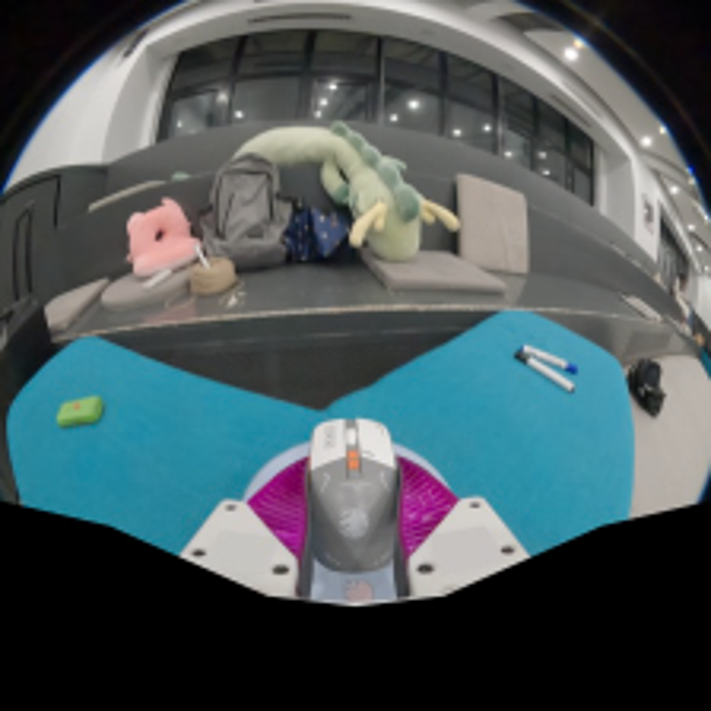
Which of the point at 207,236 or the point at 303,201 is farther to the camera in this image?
the point at 303,201

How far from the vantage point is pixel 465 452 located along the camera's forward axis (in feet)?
0.961

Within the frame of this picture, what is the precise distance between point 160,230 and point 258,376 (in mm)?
761

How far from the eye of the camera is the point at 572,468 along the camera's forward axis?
0.252 metres

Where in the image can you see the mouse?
(353, 503)

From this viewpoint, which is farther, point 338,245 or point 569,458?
point 338,245

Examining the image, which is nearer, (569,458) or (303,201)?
(569,458)

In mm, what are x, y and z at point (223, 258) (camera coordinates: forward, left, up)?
(744, 403, 292)

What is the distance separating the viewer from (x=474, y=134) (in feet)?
6.692

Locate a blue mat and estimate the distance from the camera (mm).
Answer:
(223, 407), 335 mm

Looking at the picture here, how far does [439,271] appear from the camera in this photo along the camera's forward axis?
0.889m

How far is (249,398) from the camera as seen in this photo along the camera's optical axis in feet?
1.177

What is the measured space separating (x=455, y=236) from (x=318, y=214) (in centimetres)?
69.6

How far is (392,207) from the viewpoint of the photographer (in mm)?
783

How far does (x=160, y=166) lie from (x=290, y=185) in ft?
3.455

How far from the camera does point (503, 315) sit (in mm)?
689

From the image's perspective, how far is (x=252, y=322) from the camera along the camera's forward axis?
0.592m

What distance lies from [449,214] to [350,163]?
16.04 inches

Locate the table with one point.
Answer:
[96, 309]

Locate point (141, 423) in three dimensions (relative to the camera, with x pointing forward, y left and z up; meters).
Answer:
(0.281, 0.290, -0.094)
